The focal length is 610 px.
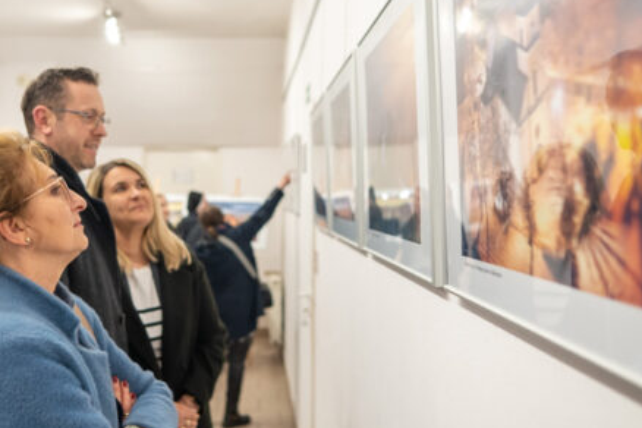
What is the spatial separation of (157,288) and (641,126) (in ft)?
6.64

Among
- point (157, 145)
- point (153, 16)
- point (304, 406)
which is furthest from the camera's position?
point (157, 145)

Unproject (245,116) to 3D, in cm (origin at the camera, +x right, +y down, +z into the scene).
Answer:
(-100, -128, 790)

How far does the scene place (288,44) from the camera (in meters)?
6.74

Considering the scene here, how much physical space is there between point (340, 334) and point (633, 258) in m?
2.02

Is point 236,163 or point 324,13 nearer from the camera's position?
point 324,13

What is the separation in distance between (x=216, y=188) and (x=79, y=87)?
21.1 feet

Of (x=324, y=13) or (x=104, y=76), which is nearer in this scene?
(x=324, y=13)

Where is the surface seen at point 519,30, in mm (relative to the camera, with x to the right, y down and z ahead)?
(233, -221, 760)

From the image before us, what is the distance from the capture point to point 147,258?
2.39m

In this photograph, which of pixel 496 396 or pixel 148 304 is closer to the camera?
pixel 496 396

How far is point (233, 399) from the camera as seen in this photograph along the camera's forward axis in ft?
16.2

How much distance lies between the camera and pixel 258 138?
802 centimetres

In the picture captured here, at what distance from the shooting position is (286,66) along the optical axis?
22.9ft

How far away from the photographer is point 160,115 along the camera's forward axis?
7.80m

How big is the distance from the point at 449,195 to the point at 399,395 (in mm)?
647

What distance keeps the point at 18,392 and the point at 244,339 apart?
397cm

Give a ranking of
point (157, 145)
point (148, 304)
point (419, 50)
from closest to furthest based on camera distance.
point (419, 50), point (148, 304), point (157, 145)

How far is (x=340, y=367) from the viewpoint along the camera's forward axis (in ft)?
8.03

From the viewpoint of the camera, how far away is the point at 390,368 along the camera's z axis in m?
1.61

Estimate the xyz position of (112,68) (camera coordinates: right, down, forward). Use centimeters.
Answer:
(-266, -186, 740)

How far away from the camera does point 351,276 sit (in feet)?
7.44

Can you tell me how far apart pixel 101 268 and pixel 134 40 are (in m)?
6.27
